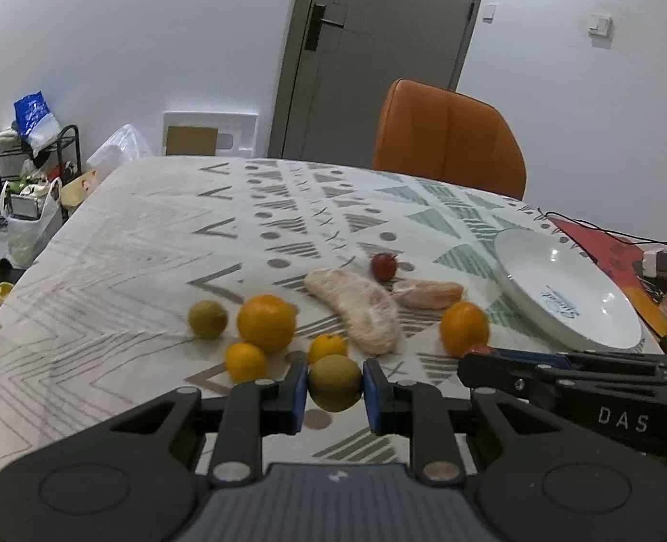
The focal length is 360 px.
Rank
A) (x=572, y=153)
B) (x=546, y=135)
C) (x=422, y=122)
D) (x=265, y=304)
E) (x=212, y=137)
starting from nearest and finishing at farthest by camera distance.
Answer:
(x=265, y=304)
(x=422, y=122)
(x=572, y=153)
(x=546, y=135)
(x=212, y=137)

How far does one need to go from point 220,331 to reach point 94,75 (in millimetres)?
1733

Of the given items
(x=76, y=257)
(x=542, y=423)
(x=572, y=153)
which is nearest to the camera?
(x=542, y=423)

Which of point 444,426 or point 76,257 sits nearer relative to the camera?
point 444,426

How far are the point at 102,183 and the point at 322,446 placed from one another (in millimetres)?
403

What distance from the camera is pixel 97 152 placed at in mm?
1246

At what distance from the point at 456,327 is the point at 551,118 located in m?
1.236

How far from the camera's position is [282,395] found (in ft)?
0.335

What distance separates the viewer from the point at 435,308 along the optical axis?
0.965ft

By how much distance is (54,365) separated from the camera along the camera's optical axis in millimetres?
169

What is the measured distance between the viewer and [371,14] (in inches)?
52.83

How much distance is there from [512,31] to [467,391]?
1.627 meters

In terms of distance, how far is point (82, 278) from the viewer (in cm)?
23.4

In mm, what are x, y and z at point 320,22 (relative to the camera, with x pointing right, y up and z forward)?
(-64, 1120, 1331)

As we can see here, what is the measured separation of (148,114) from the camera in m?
1.408

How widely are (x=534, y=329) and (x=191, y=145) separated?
5.279 feet

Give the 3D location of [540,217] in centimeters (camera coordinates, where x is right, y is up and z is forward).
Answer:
(35.8, 9.5, 54.2)

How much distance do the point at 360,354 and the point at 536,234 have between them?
0.304m

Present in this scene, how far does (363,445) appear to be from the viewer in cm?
18.3

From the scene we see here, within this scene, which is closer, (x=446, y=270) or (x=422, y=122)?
(x=446, y=270)

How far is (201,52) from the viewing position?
130.6 centimetres

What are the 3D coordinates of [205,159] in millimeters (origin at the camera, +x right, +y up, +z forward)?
(-184, 160, 474)

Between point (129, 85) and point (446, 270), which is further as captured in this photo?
point (129, 85)
